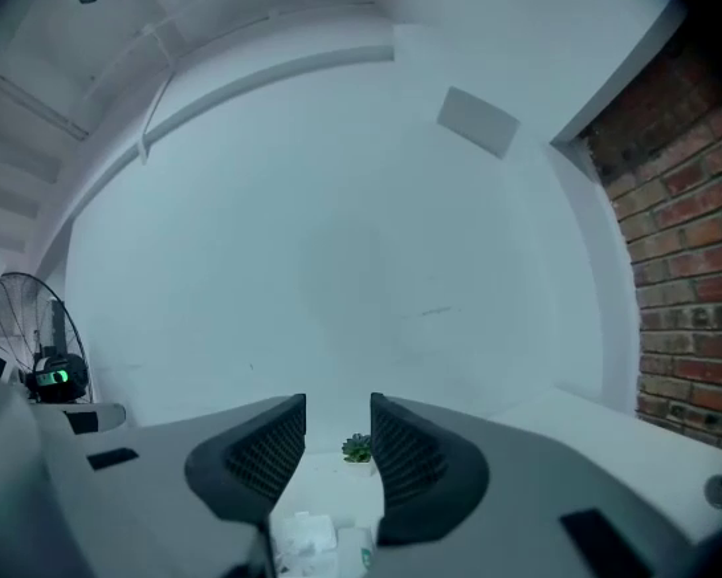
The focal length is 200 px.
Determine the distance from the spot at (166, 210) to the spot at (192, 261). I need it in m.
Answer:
0.281
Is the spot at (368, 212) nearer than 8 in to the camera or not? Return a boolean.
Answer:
False
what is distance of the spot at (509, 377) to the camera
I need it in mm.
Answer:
429
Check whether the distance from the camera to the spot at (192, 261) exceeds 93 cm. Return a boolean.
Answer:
False
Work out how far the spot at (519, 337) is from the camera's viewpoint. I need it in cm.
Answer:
44.3
